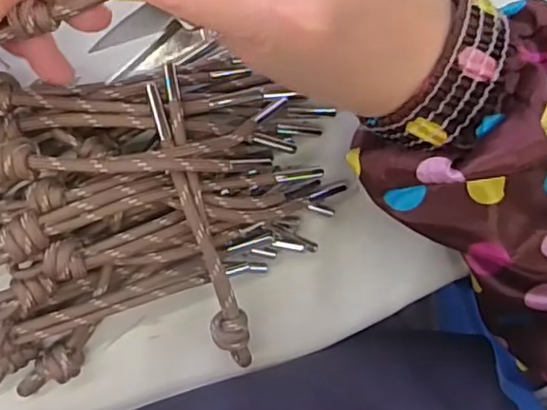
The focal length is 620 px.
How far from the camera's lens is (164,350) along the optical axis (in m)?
0.291

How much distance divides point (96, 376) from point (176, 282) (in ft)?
0.202

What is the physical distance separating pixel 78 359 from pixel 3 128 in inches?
4.16

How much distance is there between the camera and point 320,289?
0.301 m

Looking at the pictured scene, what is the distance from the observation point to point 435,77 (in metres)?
0.221

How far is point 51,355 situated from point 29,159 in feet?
0.292

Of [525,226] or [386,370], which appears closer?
[525,226]

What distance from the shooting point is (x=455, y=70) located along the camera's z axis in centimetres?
22.2

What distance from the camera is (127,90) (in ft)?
0.864

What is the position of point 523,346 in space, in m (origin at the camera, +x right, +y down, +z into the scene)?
(0.125, 0.071, 0.315)

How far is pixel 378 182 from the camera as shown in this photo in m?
0.245

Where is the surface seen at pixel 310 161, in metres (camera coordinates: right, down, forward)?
(0.018, -0.021, 0.299)

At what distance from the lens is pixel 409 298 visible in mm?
311

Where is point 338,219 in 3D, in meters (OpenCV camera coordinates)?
(0.031, 0.007, 0.304)

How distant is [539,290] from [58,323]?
0.210 m

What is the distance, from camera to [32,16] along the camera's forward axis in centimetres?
21.4

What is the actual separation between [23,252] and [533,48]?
0.206 meters

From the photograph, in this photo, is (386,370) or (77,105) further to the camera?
(386,370)

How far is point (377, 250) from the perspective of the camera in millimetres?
310

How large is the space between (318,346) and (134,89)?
0.482ft
